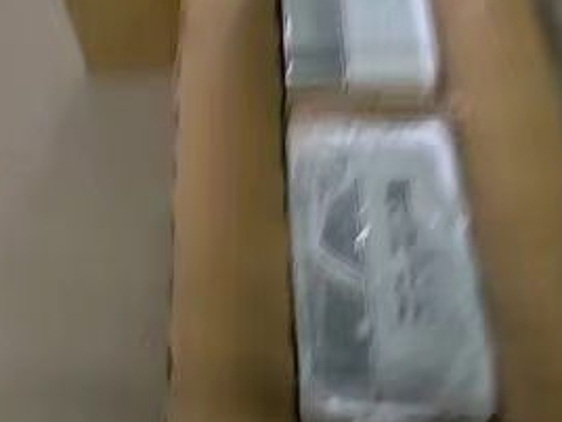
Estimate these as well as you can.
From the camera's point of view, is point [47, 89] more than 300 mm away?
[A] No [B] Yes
[A]

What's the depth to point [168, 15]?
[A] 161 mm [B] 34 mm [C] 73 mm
[A]

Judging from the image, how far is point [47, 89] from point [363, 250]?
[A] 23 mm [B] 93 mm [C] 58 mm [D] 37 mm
[B]

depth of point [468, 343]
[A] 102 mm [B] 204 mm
[A]

